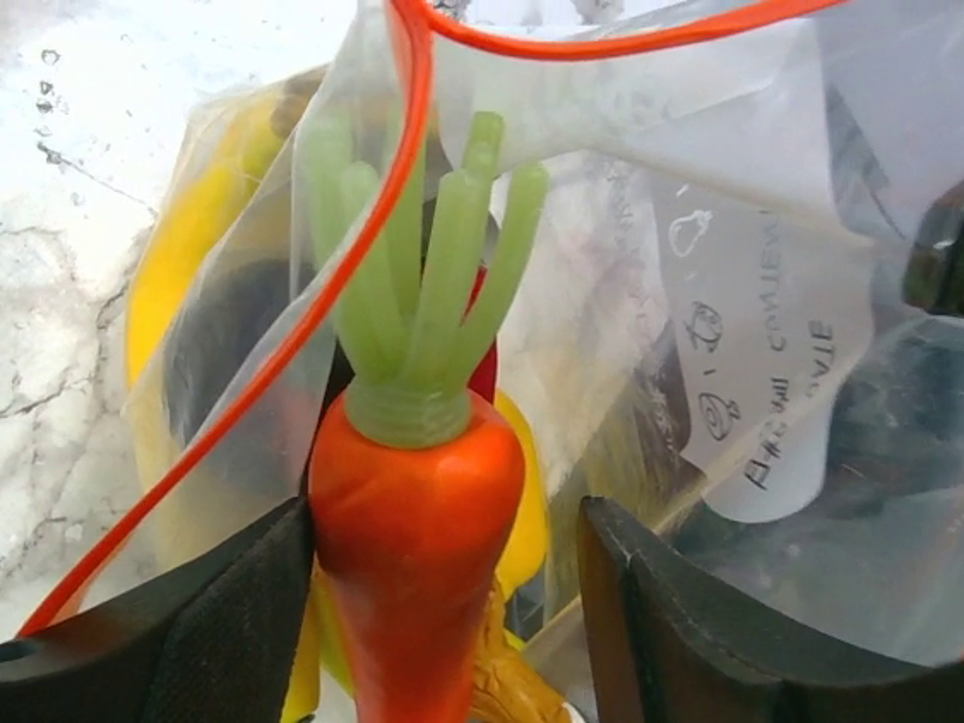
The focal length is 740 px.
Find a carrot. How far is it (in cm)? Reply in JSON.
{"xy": [416, 463], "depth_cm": 12.5}
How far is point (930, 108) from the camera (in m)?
0.084
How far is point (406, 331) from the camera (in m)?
0.119
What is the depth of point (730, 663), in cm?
6.7
